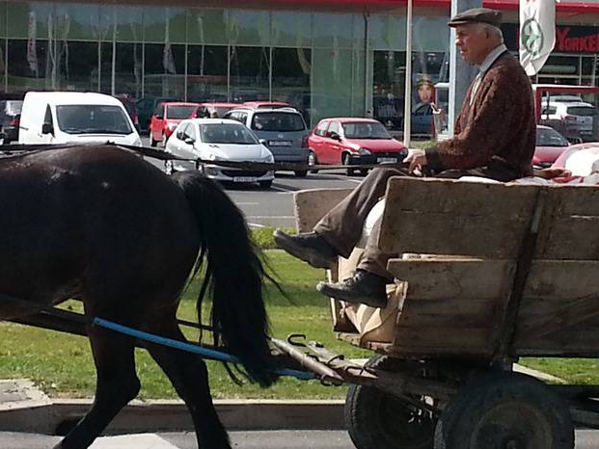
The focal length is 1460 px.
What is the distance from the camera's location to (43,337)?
434 inches

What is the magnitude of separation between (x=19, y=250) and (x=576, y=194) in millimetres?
2556

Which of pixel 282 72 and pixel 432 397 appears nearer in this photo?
pixel 432 397

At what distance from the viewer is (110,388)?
6953 millimetres

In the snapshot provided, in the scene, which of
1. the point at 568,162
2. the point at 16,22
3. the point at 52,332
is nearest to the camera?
the point at 568,162

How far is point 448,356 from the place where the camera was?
7056 mm

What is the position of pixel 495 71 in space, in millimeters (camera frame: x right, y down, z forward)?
(967, -755, 7176)

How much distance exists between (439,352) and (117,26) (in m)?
50.2

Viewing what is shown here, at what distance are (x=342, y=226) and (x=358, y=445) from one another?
140 centimetres

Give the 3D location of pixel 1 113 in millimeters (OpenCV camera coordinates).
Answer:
(-9799, -3668, 48328)

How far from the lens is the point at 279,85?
190 feet

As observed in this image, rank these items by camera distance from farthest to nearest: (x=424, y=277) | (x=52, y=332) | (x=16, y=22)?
(x=16, y=22)
(x=52, y=332)
(x=424, y=277)

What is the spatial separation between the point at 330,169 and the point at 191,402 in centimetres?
140

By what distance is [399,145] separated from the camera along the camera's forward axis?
38.0m

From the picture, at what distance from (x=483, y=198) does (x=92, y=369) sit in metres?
3.78

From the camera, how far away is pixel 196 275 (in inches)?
290

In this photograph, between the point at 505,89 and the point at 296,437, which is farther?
the point at 296,437

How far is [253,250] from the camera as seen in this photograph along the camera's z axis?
735 centimetres

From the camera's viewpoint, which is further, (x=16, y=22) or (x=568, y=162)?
(x=16, y=22)

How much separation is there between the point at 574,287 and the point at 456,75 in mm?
5100

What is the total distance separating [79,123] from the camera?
2857cm

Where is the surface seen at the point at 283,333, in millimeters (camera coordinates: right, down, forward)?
(-119, 802, 10766)

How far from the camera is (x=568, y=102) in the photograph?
46633 mm
